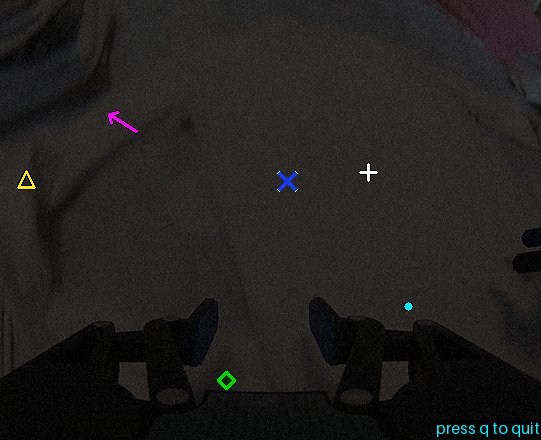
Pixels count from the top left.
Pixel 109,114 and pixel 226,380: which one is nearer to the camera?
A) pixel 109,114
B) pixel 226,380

B

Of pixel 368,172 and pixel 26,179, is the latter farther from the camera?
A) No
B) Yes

A

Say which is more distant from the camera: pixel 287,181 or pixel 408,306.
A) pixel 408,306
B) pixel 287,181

B

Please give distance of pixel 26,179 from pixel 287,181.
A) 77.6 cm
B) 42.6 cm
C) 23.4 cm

C

